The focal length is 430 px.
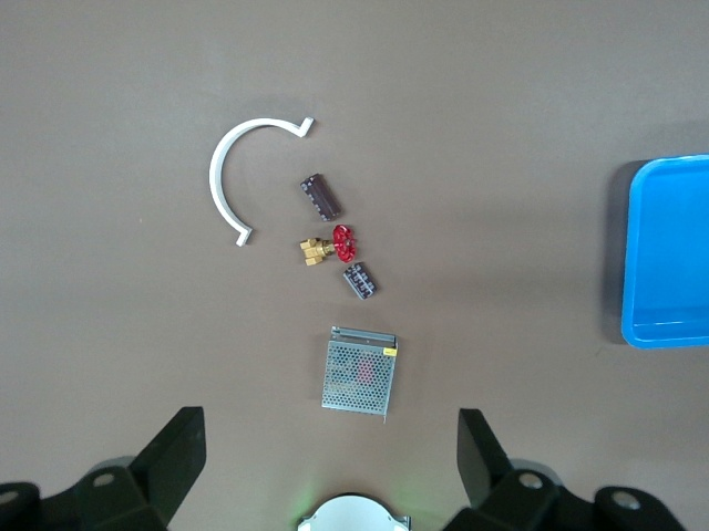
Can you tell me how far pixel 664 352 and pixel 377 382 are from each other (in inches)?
17.02

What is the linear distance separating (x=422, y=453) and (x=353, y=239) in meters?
0.37

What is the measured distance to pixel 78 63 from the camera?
57.3 centimetres

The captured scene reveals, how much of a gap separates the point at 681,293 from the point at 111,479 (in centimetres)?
72.9

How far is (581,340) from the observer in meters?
0.64

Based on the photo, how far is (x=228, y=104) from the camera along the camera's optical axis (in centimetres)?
57.8

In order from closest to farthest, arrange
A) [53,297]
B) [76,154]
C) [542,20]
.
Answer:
[542,20], [76,154], [53,297]

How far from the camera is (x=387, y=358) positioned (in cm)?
61.9

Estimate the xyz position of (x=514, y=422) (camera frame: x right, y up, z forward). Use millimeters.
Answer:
(247, -240, 675)

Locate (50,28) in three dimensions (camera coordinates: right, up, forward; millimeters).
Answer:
(-406, 320, 564)

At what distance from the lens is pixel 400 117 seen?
57.2 cm

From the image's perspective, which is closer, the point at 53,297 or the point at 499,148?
the point at 499,148

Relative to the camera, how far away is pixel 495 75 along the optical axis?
0.55 m

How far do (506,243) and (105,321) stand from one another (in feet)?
2.03

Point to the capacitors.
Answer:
(319, 198)

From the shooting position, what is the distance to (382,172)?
1.939 ft

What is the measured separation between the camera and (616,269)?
610 mm

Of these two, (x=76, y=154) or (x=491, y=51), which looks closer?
(x=491, y=51)
